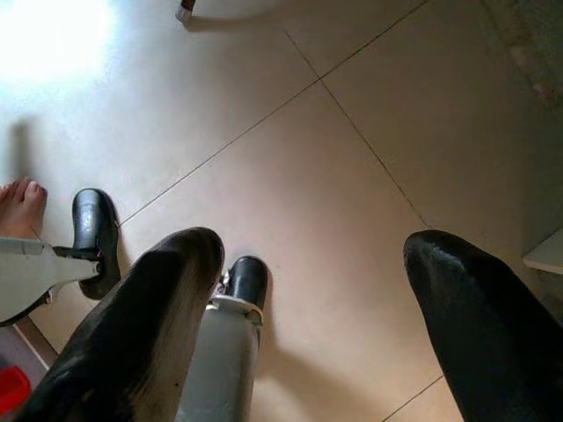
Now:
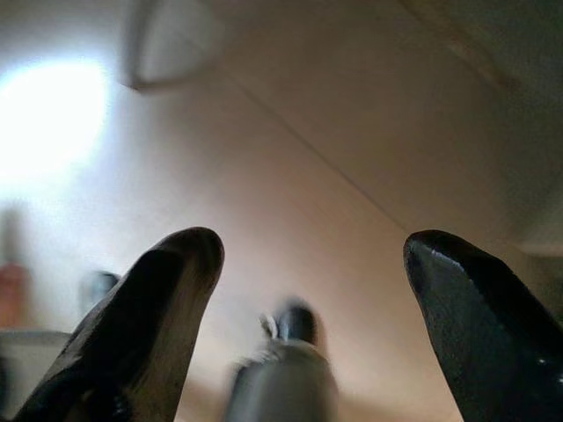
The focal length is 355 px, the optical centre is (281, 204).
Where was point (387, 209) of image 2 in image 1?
[413, 202]
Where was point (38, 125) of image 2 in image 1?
[73, 36]
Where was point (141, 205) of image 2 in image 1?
[170, 146]
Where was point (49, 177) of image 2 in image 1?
[78, 95]
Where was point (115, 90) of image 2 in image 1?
[163, 18]
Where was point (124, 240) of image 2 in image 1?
[147, 178]
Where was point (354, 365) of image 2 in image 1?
[347, 340]
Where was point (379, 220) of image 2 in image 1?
[403, 211]
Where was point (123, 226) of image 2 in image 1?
[149, 164]
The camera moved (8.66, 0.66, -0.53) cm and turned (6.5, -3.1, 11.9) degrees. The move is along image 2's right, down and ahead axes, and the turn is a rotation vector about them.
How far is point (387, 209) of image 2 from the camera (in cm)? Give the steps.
Same point in image 1: (413, 202)
Lens distortion: small
Without the rotation = (413, 202) rotated by (-6.5, 3.1, -11.9) degrees = (436, 213)
Shift in x = 436 - 387 = 49 px
Pixels from centre = 436 - 281 = 155 px
Depth = (focal length · move right - pixels from centre · move ahead) / shift = (355 · 8.66 - 155 · (-0.53)) / 49 = (3074.3 - (-82.15)) / 49 = 3156.45 / 49 = 64.4 cm
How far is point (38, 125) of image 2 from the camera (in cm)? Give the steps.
Same point in image 1: (73, 36)
Lens distortion: small
Without the rotation = (73, 36) rotated by (-6.5, 3.1, -11.9) degrees = (81, 128)
Shift in x = 81 - 38 = 43 px
Pixels from centre = 81 - 281 = -200 px
Depth = (focal length · move right - pixels from centre · move ahead) / shift = (355 · 8.66 - (-200) · (-0.53)) / 43 = (3074.3 - 106) / 43 = 2968.3 / 43 = 69.0 cm
